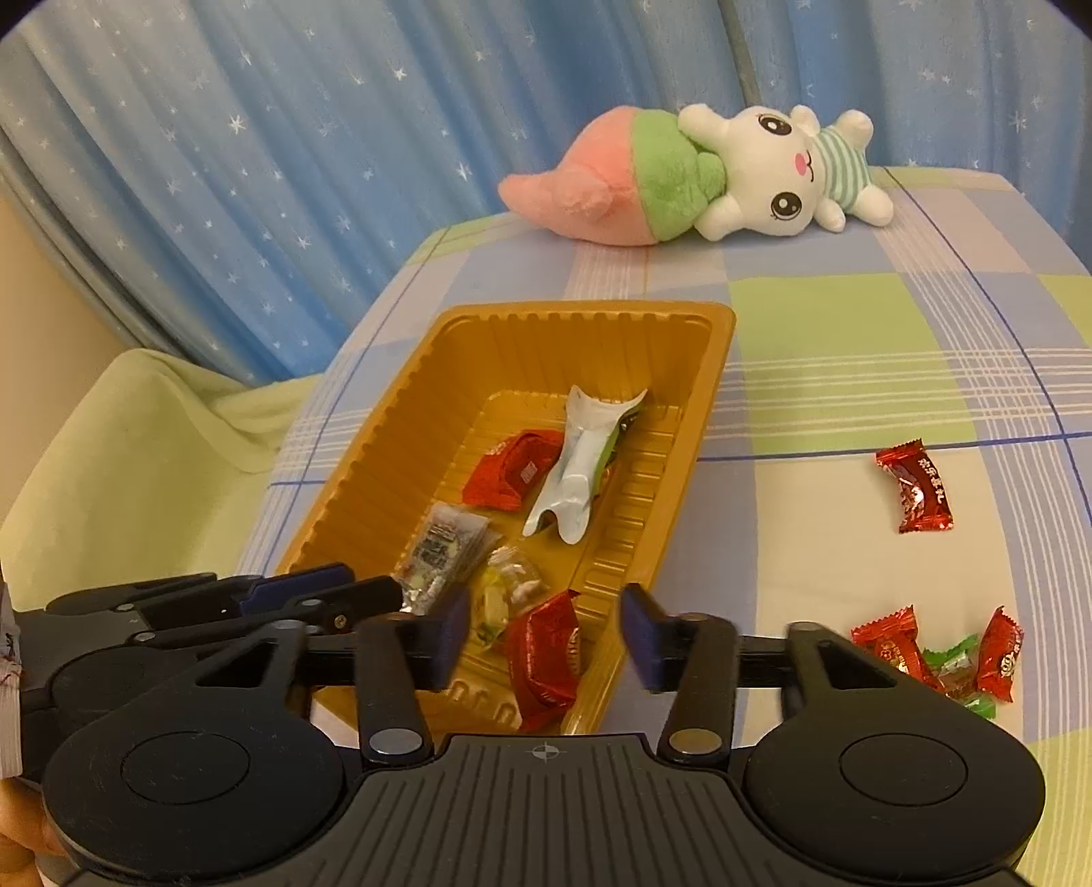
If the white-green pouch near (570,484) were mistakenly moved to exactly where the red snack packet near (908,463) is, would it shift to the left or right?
right
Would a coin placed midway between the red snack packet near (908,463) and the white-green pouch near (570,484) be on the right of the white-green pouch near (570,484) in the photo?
yes
